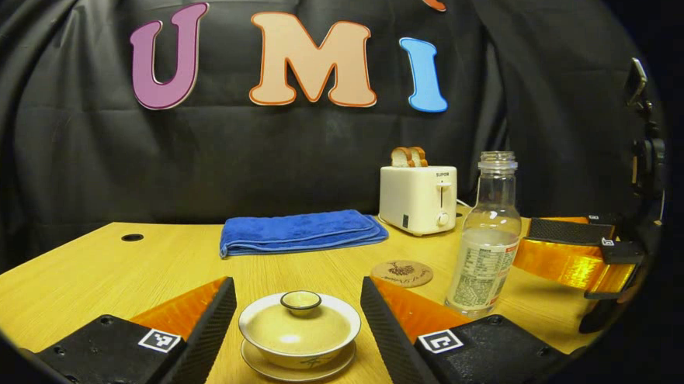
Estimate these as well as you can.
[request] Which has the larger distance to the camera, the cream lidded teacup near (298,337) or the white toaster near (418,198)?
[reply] That's the white toaster.
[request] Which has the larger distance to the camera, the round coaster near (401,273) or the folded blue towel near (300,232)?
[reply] That's the folded blue towel.
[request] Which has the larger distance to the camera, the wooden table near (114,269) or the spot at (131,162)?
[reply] That's the spot at (131,162).
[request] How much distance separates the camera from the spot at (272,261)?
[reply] Its depth is about 40.8 centimeters.
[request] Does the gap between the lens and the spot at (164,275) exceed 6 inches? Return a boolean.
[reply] True
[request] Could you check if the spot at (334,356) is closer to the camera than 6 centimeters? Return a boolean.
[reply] False
